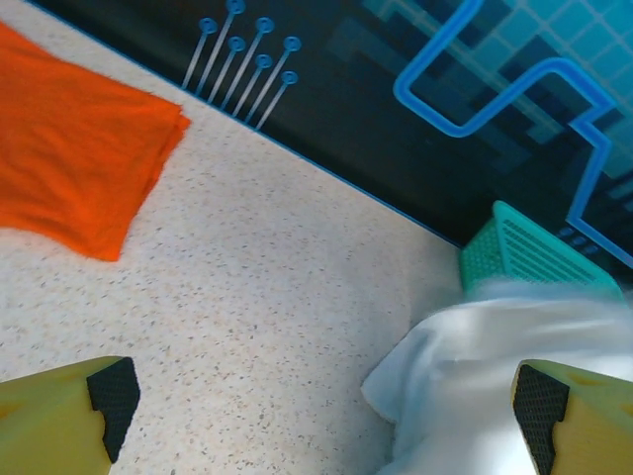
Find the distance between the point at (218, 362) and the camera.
353 millimetres

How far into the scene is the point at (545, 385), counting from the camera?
80 millimetres

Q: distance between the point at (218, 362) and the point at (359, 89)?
363 millimetres

